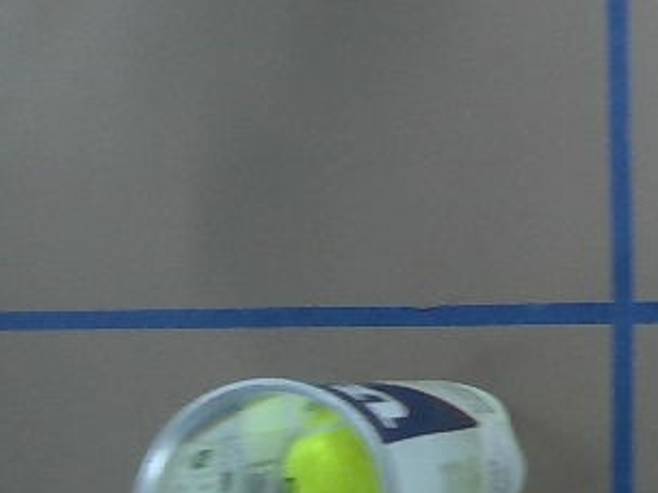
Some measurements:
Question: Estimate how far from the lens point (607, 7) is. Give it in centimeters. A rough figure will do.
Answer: Approximately 47 cm.

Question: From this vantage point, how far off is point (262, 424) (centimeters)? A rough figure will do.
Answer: Its depth is about 34 cm.

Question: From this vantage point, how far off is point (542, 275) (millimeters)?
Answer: Estimated at 465 mm.

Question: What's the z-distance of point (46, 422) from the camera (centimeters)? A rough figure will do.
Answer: Somewhere near 55 cm.

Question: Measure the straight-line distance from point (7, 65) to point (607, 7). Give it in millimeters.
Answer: Around 339 mm.

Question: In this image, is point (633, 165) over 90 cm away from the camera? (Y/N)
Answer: N

